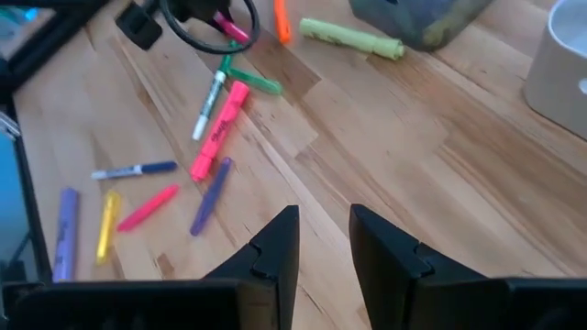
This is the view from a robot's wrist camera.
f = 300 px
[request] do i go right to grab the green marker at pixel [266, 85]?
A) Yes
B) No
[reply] B
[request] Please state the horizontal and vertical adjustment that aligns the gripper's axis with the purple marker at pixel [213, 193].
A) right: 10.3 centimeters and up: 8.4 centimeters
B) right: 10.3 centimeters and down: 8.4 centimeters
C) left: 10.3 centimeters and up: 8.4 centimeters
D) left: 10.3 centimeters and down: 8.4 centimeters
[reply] D
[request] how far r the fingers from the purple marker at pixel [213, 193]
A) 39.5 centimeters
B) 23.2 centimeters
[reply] B
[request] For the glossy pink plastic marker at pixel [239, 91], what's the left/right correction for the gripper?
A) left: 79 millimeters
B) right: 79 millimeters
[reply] A
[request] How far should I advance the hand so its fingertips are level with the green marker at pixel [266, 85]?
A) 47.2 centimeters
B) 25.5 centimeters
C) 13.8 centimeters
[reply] B
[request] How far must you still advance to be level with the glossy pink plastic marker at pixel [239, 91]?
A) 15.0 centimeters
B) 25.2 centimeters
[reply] B
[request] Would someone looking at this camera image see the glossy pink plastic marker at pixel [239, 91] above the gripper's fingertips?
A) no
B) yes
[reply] B
